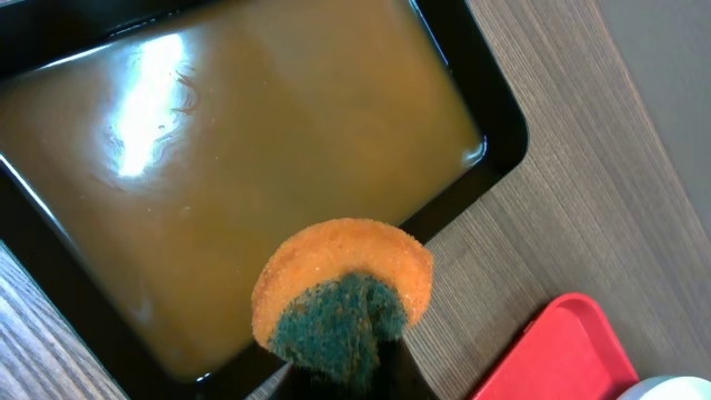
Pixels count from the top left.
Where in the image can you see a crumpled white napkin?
I can't answer that: there isn't a crumpled white napkin in the photo.
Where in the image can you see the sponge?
x=346, y=291
